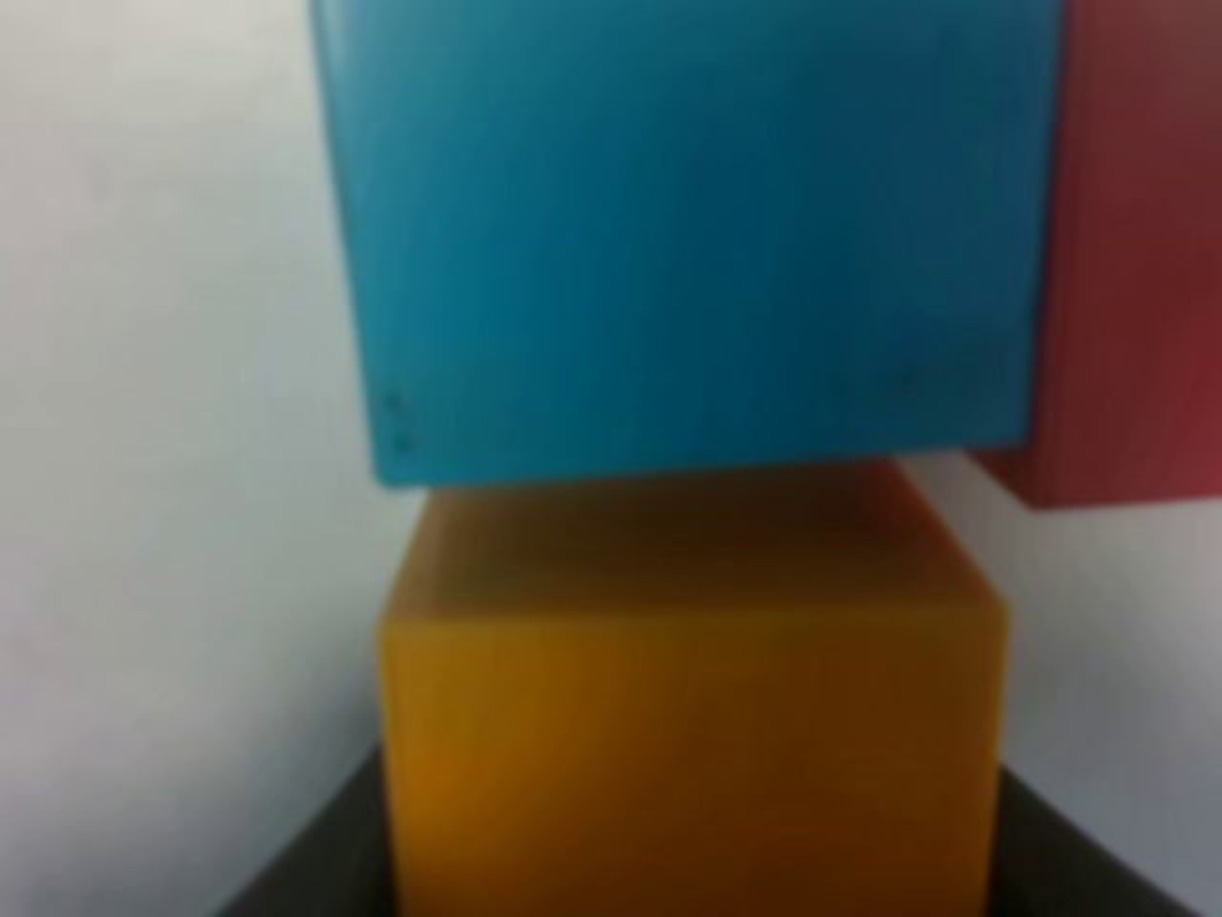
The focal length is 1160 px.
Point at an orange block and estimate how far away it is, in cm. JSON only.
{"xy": [688, 746], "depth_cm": 8.8}
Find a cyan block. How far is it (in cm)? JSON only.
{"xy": [688, 228], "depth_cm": 7.2}
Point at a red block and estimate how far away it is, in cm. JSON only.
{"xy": [1127, 249], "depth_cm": 7.3}
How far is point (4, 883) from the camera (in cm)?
12.6
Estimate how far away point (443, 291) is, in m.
0.072
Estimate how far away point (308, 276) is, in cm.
10.9
